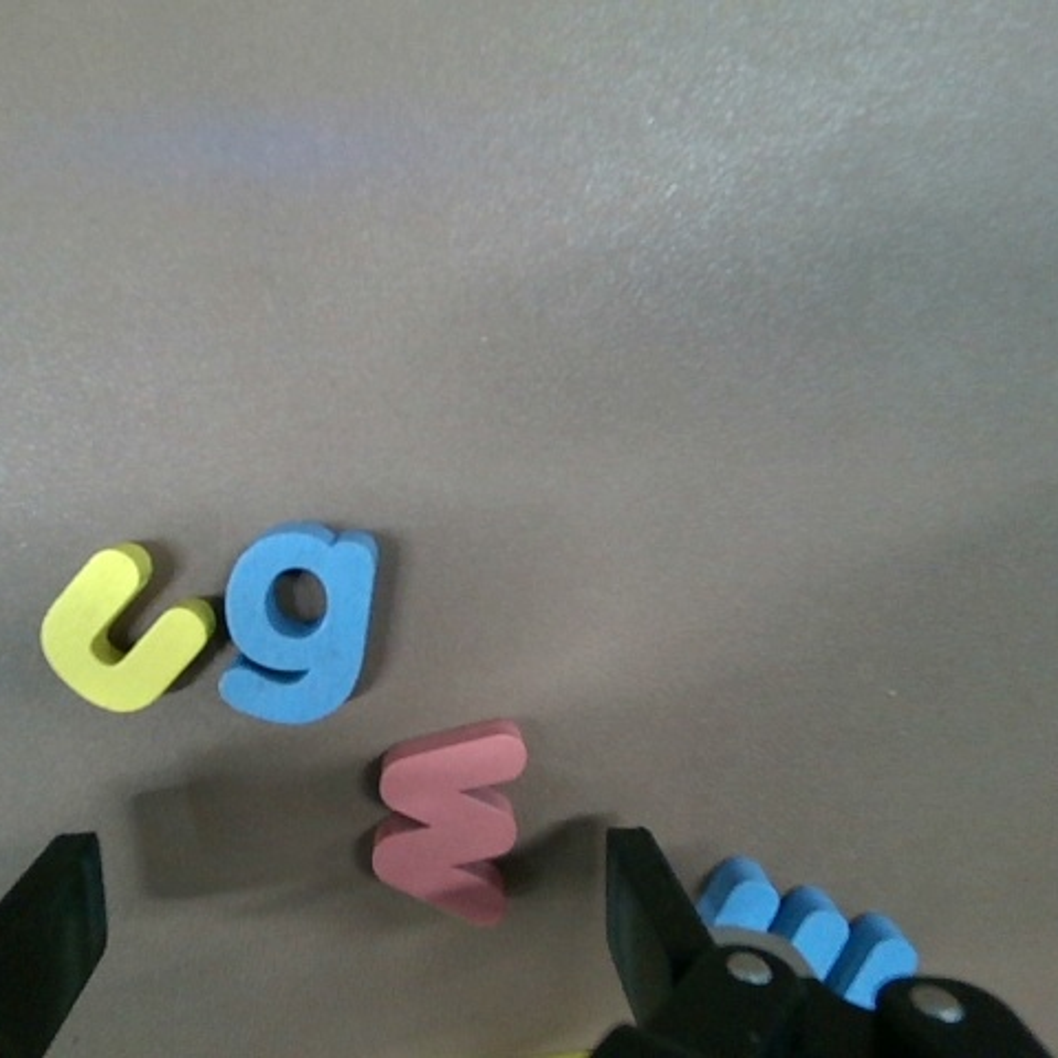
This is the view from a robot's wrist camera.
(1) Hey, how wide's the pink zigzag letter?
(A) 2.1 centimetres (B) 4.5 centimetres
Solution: (A)
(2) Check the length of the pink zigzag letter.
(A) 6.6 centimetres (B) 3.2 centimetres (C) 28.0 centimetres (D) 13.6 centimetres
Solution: (B)
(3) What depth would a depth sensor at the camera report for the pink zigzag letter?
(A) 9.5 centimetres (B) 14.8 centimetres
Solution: (B)
